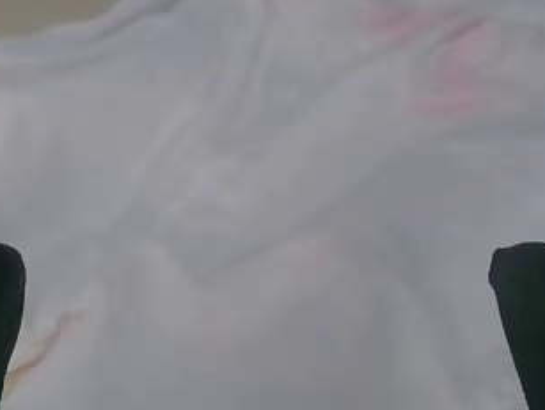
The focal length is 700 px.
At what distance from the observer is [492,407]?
0.238 meters

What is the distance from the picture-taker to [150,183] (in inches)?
12.46

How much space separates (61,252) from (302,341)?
10.8 cm

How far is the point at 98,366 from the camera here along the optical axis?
0.246 m

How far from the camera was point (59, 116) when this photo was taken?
34.3cm

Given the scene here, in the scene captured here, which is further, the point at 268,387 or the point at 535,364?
the point at 268,387

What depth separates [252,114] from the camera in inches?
13.54

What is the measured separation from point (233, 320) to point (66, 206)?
100mm

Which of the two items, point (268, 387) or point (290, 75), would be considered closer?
point (268, 387)

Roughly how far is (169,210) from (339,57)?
0.448 ft

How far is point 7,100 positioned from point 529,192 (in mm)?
244

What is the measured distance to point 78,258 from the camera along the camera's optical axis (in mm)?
284

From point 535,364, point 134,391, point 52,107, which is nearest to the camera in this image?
point 535,364

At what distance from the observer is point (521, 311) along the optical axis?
97 mm

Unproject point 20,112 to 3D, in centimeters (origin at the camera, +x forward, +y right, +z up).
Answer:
(33.7, -12.4, 4.6)

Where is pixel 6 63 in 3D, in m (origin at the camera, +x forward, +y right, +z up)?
(0.359, -0.140, 0.075)

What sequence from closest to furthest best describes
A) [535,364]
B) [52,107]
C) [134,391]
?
1. [535,364]
2. [134,391]
3. [52,107]

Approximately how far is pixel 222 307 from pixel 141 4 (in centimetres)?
22.4

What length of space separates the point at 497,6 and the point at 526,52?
46 mm

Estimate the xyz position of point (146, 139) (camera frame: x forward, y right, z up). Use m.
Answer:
(0.338, -0.061, 0.032)

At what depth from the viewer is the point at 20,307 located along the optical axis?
0.100m

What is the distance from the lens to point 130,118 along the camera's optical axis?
1.142ft

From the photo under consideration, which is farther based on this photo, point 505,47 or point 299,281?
point 505,47
